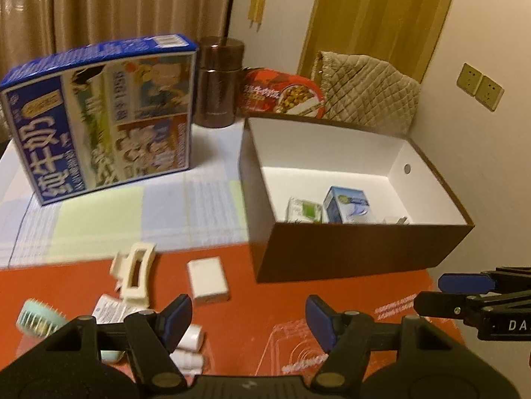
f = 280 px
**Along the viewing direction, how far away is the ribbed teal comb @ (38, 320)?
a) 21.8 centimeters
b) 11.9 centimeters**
a

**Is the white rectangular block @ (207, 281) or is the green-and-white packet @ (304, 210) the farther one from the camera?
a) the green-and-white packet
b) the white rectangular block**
a

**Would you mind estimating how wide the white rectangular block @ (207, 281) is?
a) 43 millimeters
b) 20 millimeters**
a

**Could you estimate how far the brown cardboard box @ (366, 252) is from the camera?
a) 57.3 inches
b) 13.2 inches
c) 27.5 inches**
b

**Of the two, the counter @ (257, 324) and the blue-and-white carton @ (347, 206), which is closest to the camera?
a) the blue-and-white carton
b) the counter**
b

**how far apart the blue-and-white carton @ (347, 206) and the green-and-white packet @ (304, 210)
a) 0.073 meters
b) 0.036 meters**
a

